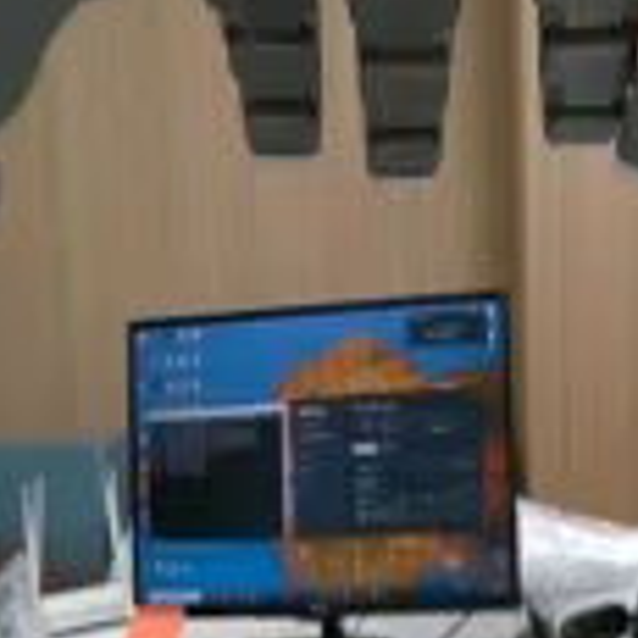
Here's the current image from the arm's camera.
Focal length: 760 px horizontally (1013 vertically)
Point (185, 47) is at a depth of 2.8 meters.
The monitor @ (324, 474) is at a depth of 1.0 meters.
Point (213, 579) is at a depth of 1.1 meters.
